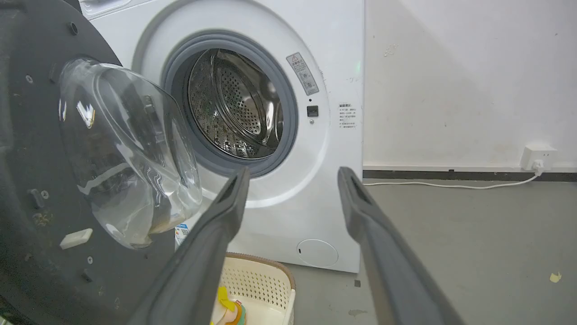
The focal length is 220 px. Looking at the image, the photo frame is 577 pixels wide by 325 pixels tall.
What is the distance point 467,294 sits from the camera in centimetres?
53.1

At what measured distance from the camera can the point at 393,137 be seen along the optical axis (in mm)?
927

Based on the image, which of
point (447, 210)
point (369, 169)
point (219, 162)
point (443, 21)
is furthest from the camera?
point (369, 169)

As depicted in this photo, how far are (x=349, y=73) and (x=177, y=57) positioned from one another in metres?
0.361

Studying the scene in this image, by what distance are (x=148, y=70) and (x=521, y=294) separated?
1044mm

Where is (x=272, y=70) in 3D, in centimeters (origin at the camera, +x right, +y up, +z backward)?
(-2.7, 17.2, -42.5)

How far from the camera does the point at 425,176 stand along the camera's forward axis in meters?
0.956

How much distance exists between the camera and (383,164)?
3.251ft

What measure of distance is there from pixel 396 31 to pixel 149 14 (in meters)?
0.752

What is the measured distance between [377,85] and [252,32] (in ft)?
2.020

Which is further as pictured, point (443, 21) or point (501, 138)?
point (501, 138)

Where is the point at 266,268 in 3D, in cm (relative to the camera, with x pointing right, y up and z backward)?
(-5.0, -26.4, -53.3)

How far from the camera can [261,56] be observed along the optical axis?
418 mm

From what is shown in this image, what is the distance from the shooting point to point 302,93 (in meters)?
0.433

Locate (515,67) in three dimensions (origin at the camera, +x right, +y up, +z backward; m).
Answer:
(0.773, 0.314, -0.708)

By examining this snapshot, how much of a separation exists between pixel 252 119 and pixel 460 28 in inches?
30.87

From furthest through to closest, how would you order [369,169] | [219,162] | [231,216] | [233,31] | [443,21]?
1. [369,169]
2. [443,21]
3. [219,162]
4. [233,31]
5. [231,216]

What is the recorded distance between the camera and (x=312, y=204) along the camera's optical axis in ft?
1.726

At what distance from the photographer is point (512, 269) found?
1.846 ft

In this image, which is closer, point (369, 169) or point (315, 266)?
point (315, 266)

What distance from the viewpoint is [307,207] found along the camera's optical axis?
0.534 metres

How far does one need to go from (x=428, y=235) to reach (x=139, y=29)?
96.3 cm

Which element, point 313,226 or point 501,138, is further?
point 501,138
